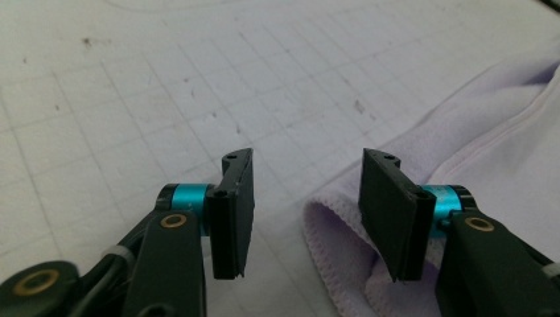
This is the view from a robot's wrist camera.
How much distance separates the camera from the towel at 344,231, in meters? 0.099 meters or so.
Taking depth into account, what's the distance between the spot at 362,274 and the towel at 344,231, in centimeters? Just about 1.4 centimeters.
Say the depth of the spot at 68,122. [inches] It's about 4.6 inches away.
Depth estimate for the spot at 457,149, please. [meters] Roughly 0.142 meters from the viewpoint.
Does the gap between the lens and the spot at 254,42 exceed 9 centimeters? Yes.
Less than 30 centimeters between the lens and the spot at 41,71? Yes.
